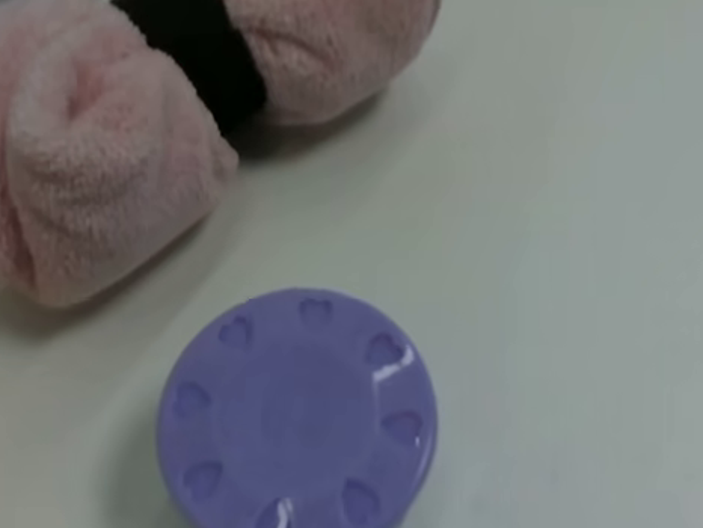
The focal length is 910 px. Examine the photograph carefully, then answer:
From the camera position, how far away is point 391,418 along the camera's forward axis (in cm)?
23.5

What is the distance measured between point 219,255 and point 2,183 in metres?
0.079

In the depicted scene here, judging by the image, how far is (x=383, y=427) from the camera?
23.3 cm

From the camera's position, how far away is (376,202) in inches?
12.79

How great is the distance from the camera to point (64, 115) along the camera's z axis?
0.261 m

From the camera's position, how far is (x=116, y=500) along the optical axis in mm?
277

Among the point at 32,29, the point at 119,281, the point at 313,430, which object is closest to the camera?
the point at 313,430

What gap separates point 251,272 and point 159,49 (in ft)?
0.261

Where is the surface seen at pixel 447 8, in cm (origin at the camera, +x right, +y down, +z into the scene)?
(3.8, -10.1, 36.6)

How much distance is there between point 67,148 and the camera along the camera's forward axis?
254mm

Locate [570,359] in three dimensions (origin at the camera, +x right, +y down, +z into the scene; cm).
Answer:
(6.9, 3.0, 28.8)

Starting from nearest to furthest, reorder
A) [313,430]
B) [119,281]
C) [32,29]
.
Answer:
1. [313,430]
2. [32,29]
3. [119,281]

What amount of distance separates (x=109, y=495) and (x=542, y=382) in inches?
5.37

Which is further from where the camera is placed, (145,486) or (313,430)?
(145,486)

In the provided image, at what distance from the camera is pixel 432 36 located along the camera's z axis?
0.360 meters

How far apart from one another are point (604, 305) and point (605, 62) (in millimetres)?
103

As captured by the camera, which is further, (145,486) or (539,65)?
(539,65)

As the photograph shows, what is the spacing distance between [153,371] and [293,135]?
0.104 meters

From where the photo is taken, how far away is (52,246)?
268mm

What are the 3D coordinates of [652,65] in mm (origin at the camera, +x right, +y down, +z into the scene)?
(112, -74, 344)

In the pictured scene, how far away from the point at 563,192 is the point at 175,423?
159mm

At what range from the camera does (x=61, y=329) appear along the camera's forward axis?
30.9 cm

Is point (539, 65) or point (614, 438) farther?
point (539, 65)
